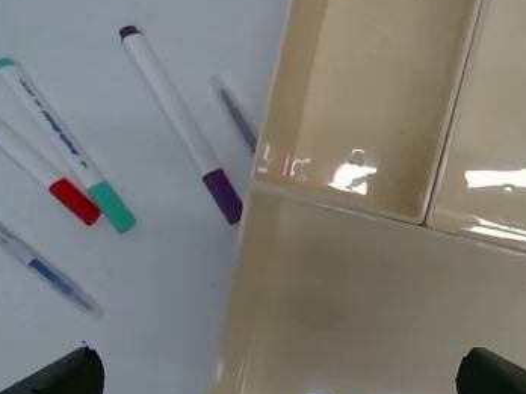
- How far is the teal-capped marker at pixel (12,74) from the end of the gripper fingers in centimetres? Number only.
= 28.8
